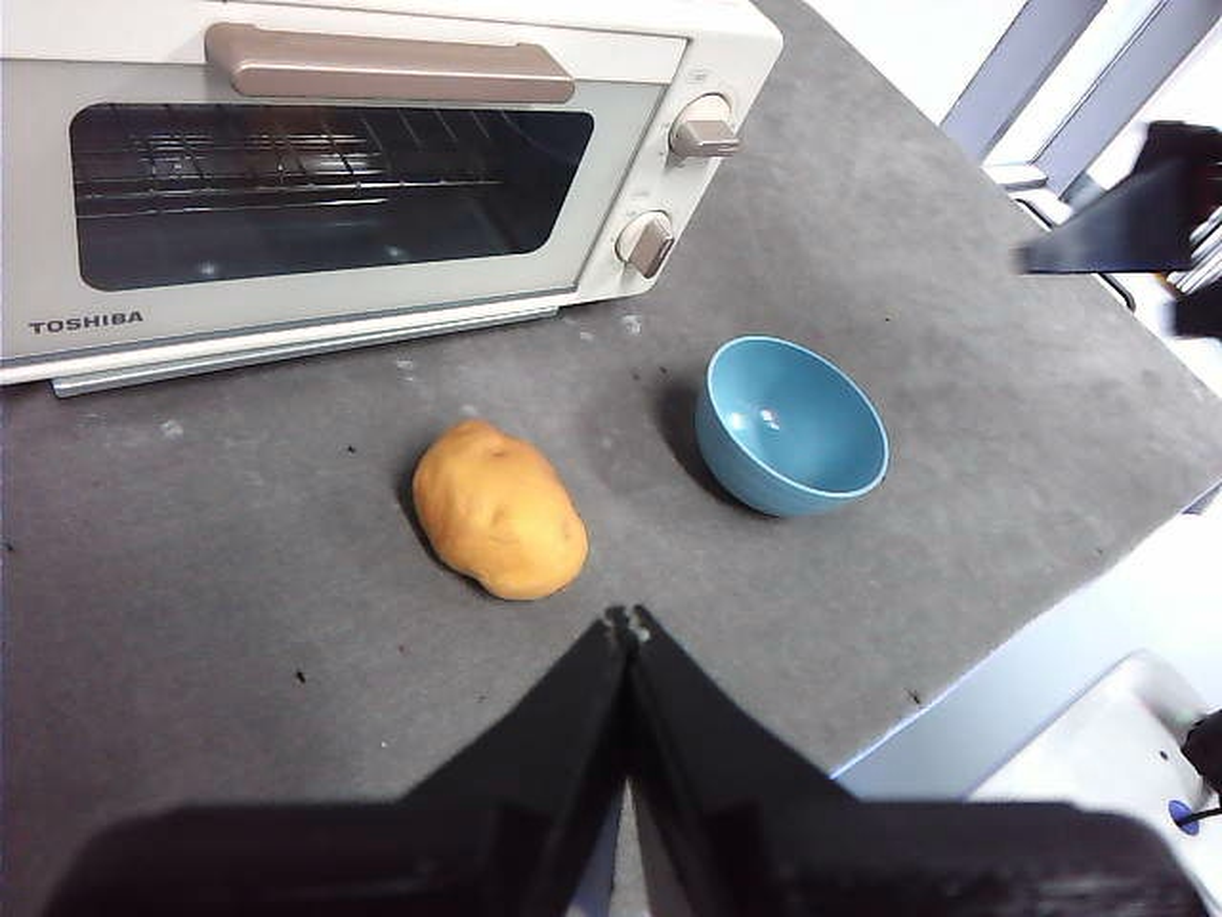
Jaw opening for the potato at pixel column 503, row 511, in mm? A rough figure will do. 68 millimetres
Depth reading at the potato at pixel column 503, row 511, in mm? A rough figure will do. 393 millimetres
For this image, determine the depth of the bowl at pixel column 791, row 426. [mm] A rough figure will do. 561 millimetres
